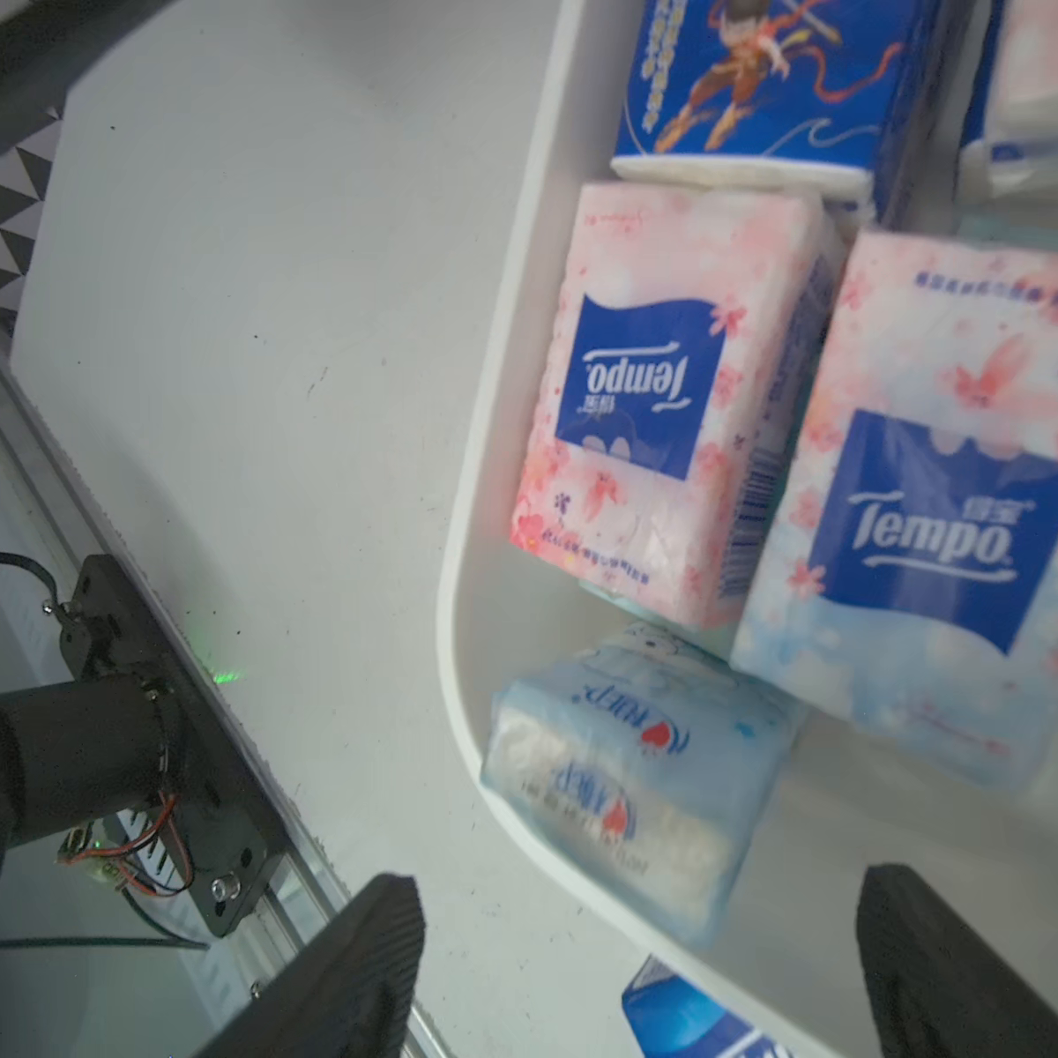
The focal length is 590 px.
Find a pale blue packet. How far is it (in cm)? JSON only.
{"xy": [628, 778], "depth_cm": 9.7}
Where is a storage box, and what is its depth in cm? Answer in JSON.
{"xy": [477, 512], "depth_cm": 11.7}
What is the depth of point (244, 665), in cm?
26.9
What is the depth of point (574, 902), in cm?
19.5
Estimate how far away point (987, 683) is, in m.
0.09
